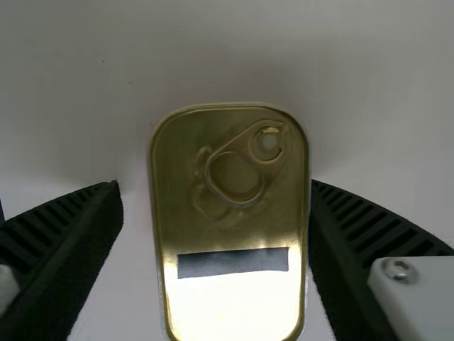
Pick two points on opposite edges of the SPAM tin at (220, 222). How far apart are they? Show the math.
Real span ≈ 5.7 cm
Edges: (153, 222), (307, 222)
Span in the image = 307 - 153 = 154 px
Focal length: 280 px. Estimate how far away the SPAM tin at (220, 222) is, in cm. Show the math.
Distance from the camera = focal length × real span / span in the image = 280 × 5.7 / 154 = 10.4 cm
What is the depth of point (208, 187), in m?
0.10
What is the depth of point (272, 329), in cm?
11.3
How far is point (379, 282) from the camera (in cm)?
6.1
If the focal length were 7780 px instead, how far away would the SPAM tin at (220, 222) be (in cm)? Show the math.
Distance from the camera = focal length × real span / span in the image = 7780 × 5.7 / 154 = 288.0 cm
